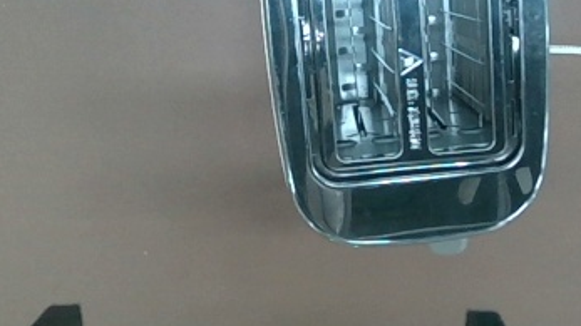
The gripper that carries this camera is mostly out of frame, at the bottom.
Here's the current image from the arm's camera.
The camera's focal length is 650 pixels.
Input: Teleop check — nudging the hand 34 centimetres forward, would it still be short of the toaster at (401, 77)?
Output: No
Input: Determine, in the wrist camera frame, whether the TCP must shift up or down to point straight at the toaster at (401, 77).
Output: Up
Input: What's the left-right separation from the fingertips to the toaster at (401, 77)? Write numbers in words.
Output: Right by six centimetres
